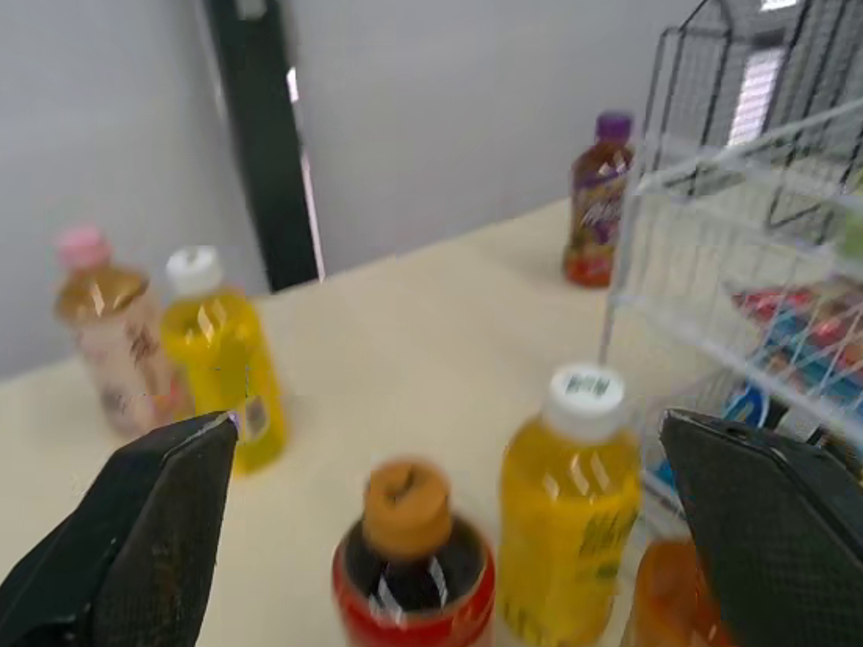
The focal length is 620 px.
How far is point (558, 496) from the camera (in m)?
0.244
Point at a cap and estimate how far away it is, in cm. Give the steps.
Location: (585, 410)
Edges: (546, 403), (623, 403)
Apparent span = 623 - 546 = 77 px
Actual span ≈ 2.8 cm
Depth = focal length · actual span / apparent span = 620 · 2.8 / 77 = 22.5 cm
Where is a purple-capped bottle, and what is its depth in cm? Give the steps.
Location: (602, 168)
Edges: (580, 285), (611, 111)
Apparent span = √((611 - 580)² + (285 - 111)²) = 177 px
Actual span ≈ 15.5 cm
Depth = focal length · actual span / apparent span = 620 · 15.5 / 177 = 54.3 cm
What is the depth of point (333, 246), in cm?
81.4
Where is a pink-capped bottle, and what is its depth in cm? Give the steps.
Location: (108, 307)
Edges: (78, 345), (158, 310)
Apparent span = √((158 - 78)² + (345 - 310)²) = 87 px
Actual span ≈ 5.5 cm
Depth = focal length · actual span / apparent span = 620 · 5.5 / 87 = 39.2 cm
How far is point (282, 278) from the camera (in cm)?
78.9
